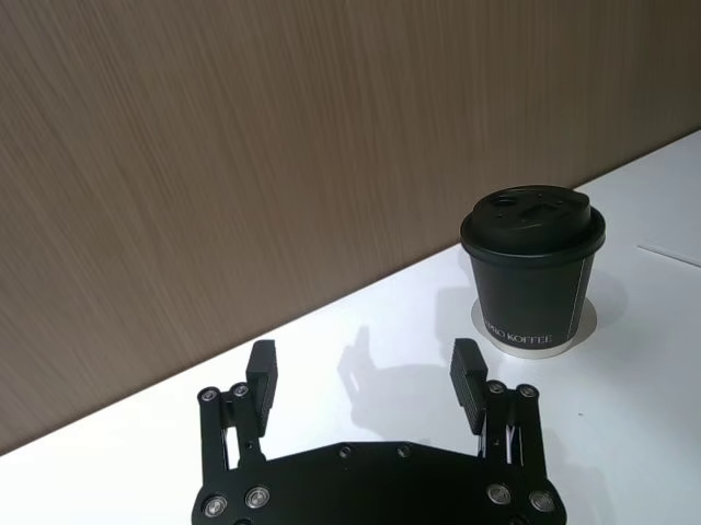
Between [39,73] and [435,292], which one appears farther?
[435,292]

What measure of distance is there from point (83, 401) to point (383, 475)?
32.9cm

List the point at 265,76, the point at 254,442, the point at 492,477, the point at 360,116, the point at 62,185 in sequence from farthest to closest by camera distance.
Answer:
1. the point at 360,116
2. the point at 265,76
3. the point at 62,185
4. the point at 254,442
5. the point at 492,477

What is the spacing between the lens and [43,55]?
257 mm

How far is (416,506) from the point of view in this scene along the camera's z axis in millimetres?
107

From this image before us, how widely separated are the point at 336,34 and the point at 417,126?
0.110 metres

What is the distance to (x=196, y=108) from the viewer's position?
30.7 centimetres

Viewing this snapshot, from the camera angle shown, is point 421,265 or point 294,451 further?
point 421,265

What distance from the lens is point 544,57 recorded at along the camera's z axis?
43.1cm

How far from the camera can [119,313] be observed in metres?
0.336

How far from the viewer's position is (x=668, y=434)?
23.8 cm

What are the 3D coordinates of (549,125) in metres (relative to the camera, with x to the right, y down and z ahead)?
(0.219, -0.153, 0.469)

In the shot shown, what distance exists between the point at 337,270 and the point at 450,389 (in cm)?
16.5

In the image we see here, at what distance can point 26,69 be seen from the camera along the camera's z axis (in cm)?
25.6

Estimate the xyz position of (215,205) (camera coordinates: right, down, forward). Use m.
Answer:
(-0.106, -0.047, 0.339)

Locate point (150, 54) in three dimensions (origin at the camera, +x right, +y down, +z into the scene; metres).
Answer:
(-0.131, -0.139, 0.282)

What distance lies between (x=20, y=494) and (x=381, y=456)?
1.003 ft

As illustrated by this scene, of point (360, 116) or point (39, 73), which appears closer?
point (39, 73)

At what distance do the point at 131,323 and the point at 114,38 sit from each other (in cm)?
20.6

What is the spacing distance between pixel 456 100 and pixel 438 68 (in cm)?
3.6

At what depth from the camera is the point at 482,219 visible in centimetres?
27.3

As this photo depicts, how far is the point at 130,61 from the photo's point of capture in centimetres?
27.9

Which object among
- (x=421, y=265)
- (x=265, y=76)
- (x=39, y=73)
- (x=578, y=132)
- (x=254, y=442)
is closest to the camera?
(x=254, y=442)
